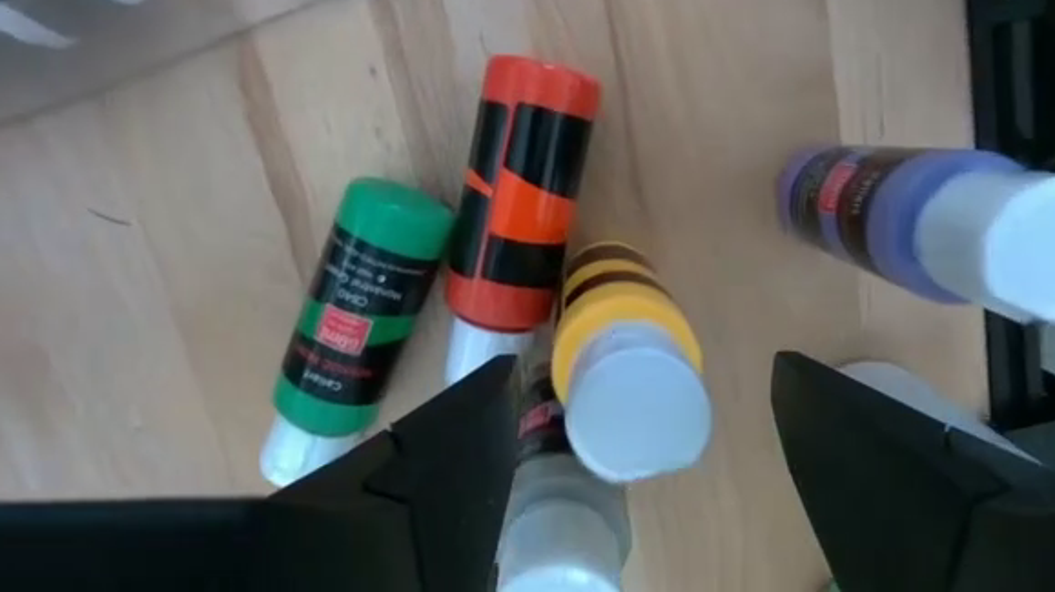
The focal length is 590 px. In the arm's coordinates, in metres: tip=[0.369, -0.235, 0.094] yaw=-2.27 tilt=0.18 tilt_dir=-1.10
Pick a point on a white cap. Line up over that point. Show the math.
White cap: at (620, 365)
Going straight down, the gripper lands at: (642, 373)
Gap right in the image ≈ -0.005 m
Gap up in the image ≈ 0.003 m
Image right, in the arm's axes = (cos(yaw), sin(yaw)) = (cos(-2.27), sin(-2.27)) = (-0.644, -0.765)
Image up, in the arm's axes = (-sin(yaw), cos(yaw)) = (0.765, -0.644)
Move = gap right × image right + gap up × image up = -0.005 × (-0.644, -0.765) + 0.003 × (0.765, -0.644) = (0.006, 0.002) m
New position = tip + move = (0.369, -0.235) + (0.006, 0.002) = (0.375, -0.233) m
Length of the move = √(0.006² + 0.002²) = 0.006 m
Already lined up (within 0.02 m)? 0.006 < 0.02, so yes
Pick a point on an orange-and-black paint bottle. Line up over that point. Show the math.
Orange-and-black paint bottle: at (520, 192)
Going straight down, the gripper lands at: (642, 373)
Gap right in the image ≈ -0.024 m
Gap up in the image ≈ 0.030 m
Image right, in the arm's axes = (cos(yaw), sin(yaw)) = (cos(-2.27), sin(-2.27)) = (-0.644, -0.765)
Image up, in the arm's axes = (-sin(yaw), cos(yaw)) = (0.765, -0.644)
Move = gap right × image right + gap up × image up = -0.024 × (-0.644, -0.765) + 0.030 × (0.765, -0.644) = (0.038, -0.001) m
New position = tip + move = (0.369, -0.235) + (0.038, -0.001) = (0.407, -0.236) m
Length of the move = √(0.038² + (-0.001)²) = 0.038 m
Already lined up (within 0.02 m)? 0.038 ≥ 0.02, so no
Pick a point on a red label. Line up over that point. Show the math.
Red label: at (347, 325)
Going straight down, the gripper lands at: (642, 373)
Gap right in the image ≈ -0.074 m
Gap up in the image ≈ -0.006 m, after correcting for the viewing angle (in raw pixels, the point is above the landing spot)
Image right, in the arm's axes = (cos(yaw), sin(yaw)) = (cos(-2.27), sin(-2.27)) = (-0.644, -0.765)
Image up, in the arm's axes = (-sin(yaw), cos(yaw)) = (0.765, -0.644)
Move = gap right × image right + gap up × image up = -0.074 × (-0.644, -0.765) + (-0.006) × (0.765, -0.644) = (0.043, 0.060) m
New position = tip + move = (0.369, -0.235) + (0.043, 0.060) = (0.412, -0.175) m
Length of the move = √(0.043² + 0.060²) = 0.074 m
Already lined up (within 0.02 m)? 0.074 ≥ 0.02, so no
